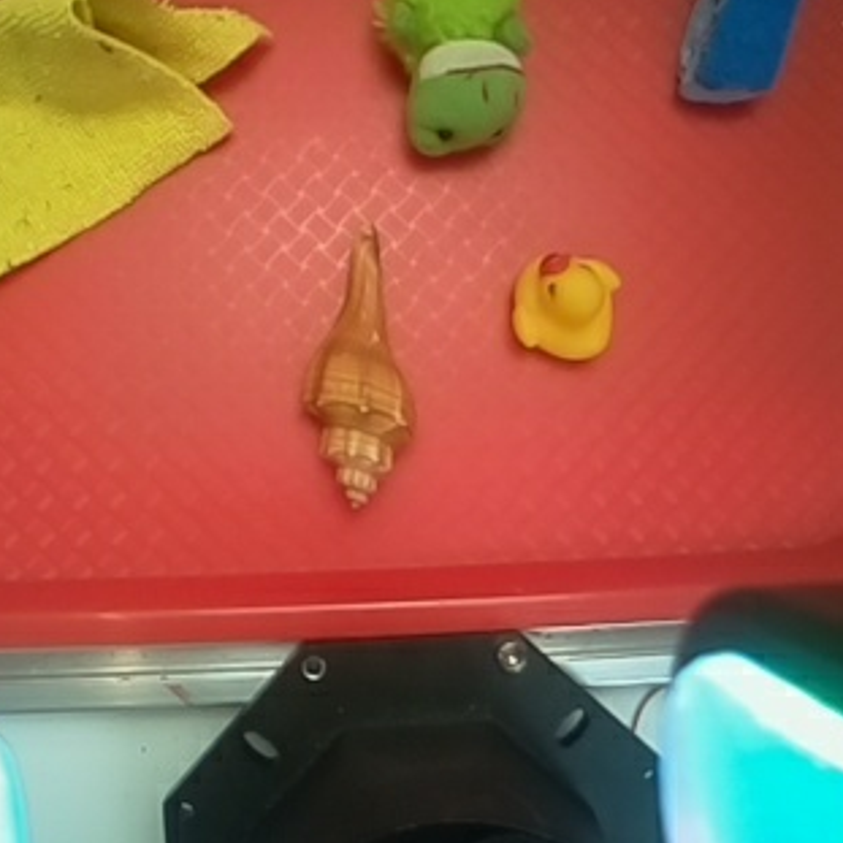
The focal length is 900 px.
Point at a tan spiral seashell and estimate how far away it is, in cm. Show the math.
Pixel: (356, 388)
Edges: (310, 379), (395, 362)
Size in pixels = √((395 − 310)² + (379 − 362)²) = 87 px
Actual size ≈ 2.6 cm
Distance from the camera = focal length × actual size / size in pixels = 900 × 2.6 / 87 = 26.9 cm
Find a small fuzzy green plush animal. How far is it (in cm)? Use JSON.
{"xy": [456, 23], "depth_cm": 26.0}
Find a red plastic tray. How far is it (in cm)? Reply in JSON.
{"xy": [71, 532], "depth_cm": 28.1}
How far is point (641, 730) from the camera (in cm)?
28.1
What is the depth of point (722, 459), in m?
0.287
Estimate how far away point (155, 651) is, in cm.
28.1
